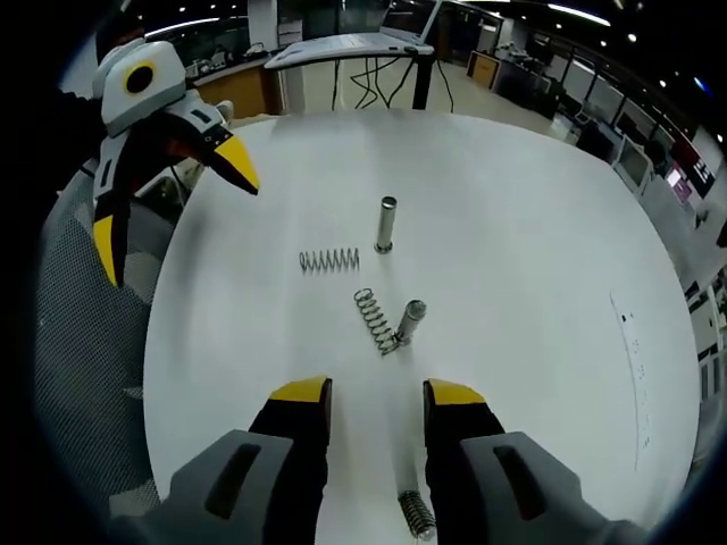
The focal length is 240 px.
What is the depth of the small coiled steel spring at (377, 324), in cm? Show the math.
Real size ≈ 5.6 cm
Opposite edges: (360, 290), (390, 351)
Apparent size = √((390 − 360)² + (351 − 290)²) = 68 px
Depth = focal length × real size ÷ apparent size = 240 × 5.6 ÷ 68 = 19.8 cm
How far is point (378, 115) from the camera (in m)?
0.378
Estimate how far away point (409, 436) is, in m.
0.145
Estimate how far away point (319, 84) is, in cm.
201.6
